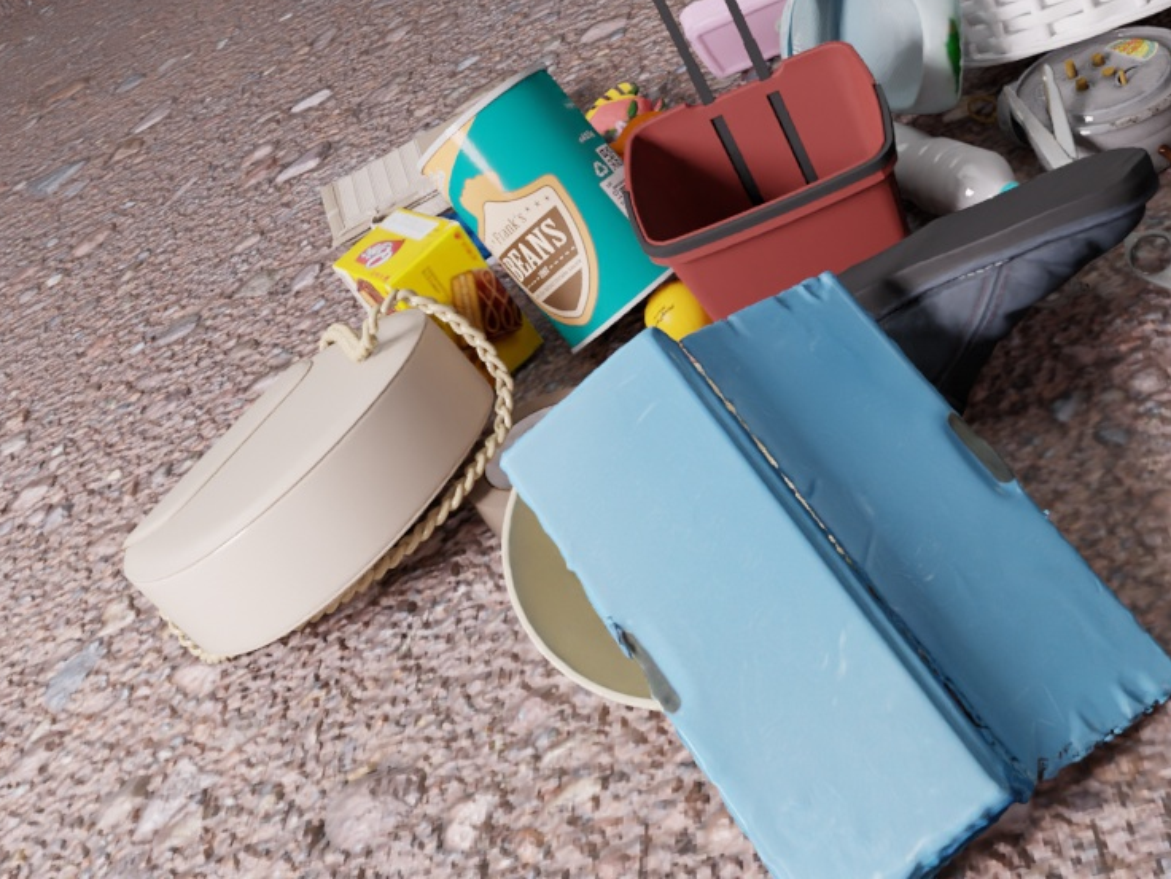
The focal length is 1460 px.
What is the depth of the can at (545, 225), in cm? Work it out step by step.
Edge pixels: (470, 102), (635, 307)
Actual size ≈ 15.8 cm
Apparent size = sqrt((635 - 470)^2 + (307 - 102)^2) = 263 px
Depth = focal length * actual size / apparent size = 1460 * 15.8 / 263 = 87.7 cm
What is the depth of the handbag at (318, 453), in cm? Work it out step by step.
Edge pixels: (174, 633), (478, 329)
Actual size ≈ 24.0 cm
Apparent size = sqrt((478 - 174)^2 + (633 - 329)^2) = 430 px
Depth = focal length * actual size / apparent size = 1460 * 24.0 / 430 = 81.5 cm
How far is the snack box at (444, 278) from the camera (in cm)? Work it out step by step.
Edge pixels: (340, 257), (542, 344)
Actual size ≈ 13.9 cm
Apparent size = sqrt((542 - 340)^2 + (344 - 257)^2) = 220 px
Depth = focal length * actual size / apparent size = 1460 * 13.9 / 220 = 92.2 cm
